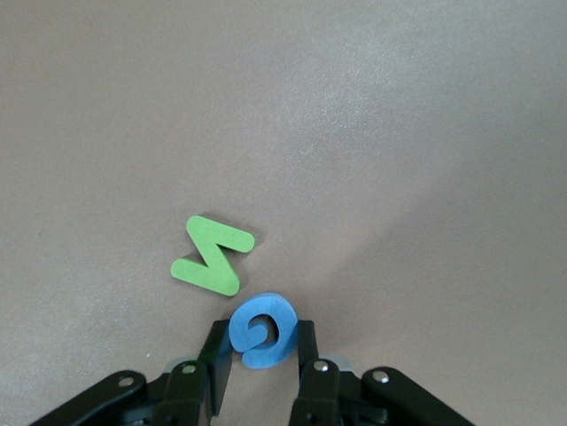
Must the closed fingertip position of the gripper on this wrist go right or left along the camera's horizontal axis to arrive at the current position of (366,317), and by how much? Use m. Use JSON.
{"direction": "right", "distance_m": 0.049}

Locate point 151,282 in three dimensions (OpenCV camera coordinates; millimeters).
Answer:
(-63, 32, 160)

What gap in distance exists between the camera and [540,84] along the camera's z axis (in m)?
0.17

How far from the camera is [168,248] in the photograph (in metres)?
0.16

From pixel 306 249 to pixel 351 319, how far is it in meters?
0.04

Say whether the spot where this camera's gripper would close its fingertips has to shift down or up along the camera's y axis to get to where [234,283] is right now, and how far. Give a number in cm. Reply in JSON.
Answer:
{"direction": "up", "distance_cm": 2.9}

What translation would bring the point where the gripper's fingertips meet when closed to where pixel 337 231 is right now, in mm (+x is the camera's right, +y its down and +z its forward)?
(36, -52, 1)

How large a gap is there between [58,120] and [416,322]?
0.20m

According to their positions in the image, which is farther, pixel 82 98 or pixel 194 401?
pixel 82 98

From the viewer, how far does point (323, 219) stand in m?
0.17

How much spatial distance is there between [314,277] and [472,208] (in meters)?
0.09

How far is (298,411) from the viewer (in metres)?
0.09

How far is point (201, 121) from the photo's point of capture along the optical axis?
6.49 inches

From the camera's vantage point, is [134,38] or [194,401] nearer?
[194,401]

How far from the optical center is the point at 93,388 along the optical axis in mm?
105

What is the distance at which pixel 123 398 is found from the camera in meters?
0.10

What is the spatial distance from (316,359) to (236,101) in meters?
0.12

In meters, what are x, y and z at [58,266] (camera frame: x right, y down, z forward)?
(-0.106, 0.024, 0.159)

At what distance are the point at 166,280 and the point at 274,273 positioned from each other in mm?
51

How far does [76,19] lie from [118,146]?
66mm

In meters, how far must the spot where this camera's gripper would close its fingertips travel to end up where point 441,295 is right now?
0.09

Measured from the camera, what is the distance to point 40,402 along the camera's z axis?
155 mm

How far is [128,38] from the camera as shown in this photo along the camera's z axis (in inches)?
6.52

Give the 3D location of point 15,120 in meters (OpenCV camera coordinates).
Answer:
(-0.129, -0.045, 0.162)
